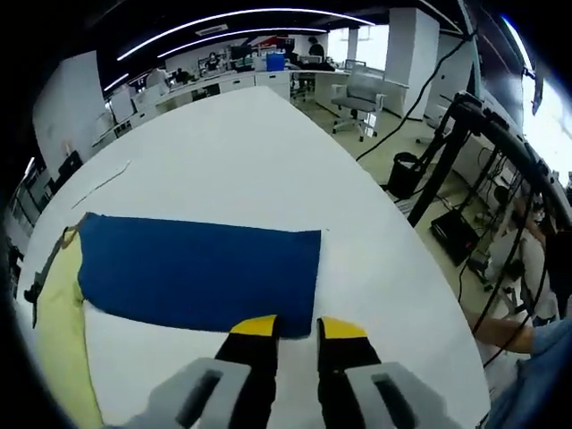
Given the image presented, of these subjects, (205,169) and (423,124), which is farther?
(423,124)

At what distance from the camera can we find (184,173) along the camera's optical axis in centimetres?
25.3

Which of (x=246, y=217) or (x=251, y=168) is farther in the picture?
(x=251, y=168)

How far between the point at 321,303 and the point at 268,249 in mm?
64

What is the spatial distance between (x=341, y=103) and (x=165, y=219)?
2.170 metres

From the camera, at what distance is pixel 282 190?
0.702 ft

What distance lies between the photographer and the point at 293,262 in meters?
0.156

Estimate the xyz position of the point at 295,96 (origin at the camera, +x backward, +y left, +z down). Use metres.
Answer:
(-3.035, -0.006, -2.638)

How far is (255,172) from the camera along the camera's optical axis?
0.785ft

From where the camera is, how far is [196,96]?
3.066 meters

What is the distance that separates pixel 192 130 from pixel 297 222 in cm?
40.4

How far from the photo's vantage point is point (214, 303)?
13.4 centimetres

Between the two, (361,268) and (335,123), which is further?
(335,123)

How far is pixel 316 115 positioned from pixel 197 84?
1.725 metres

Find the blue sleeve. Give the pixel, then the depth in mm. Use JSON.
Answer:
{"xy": [197, 268], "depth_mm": 153}

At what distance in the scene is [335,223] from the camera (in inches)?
7.17

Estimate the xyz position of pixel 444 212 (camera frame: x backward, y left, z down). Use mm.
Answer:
(-1270, -1310, -156)

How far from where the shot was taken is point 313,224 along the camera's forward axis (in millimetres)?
183
